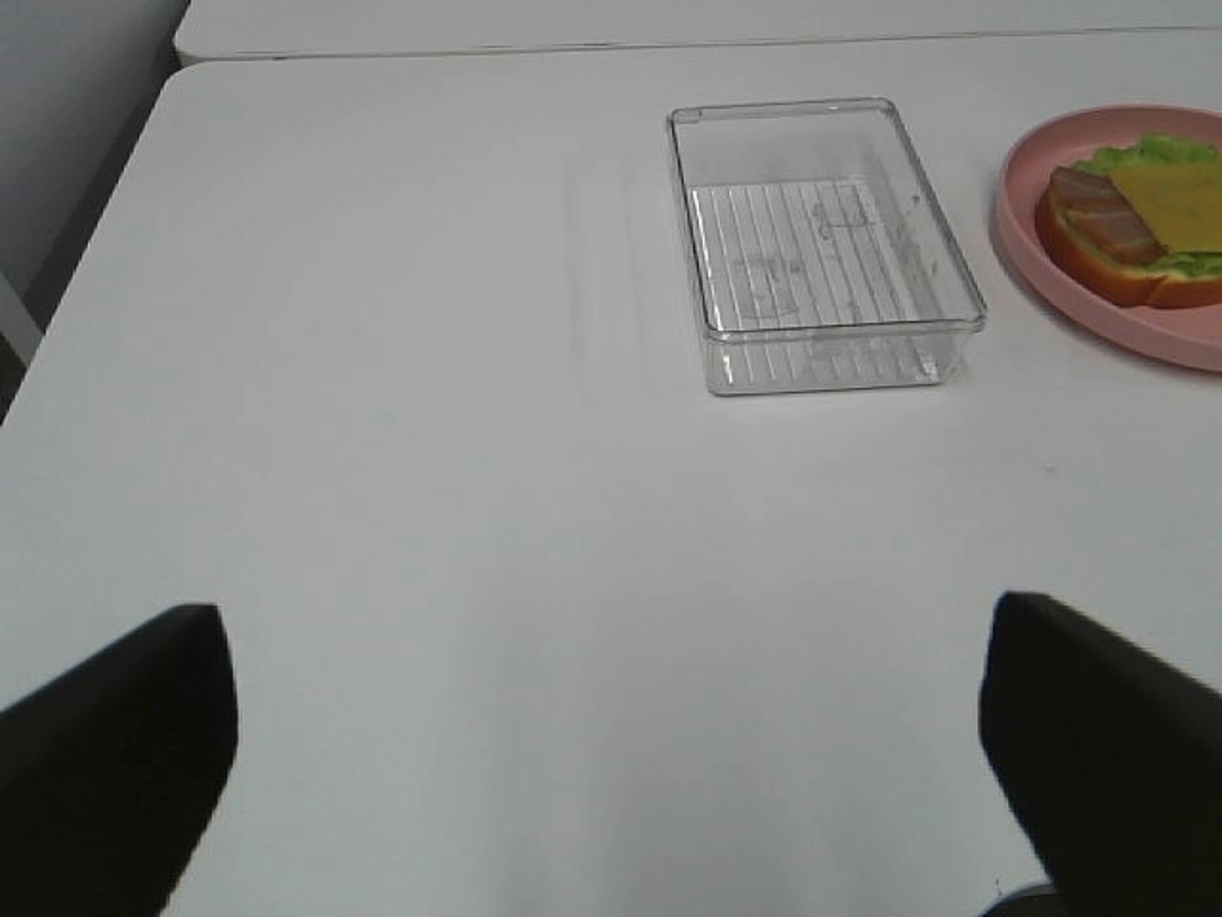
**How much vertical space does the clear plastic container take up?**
~4.9 cm.

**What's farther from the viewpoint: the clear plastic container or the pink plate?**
The clear plastic container.

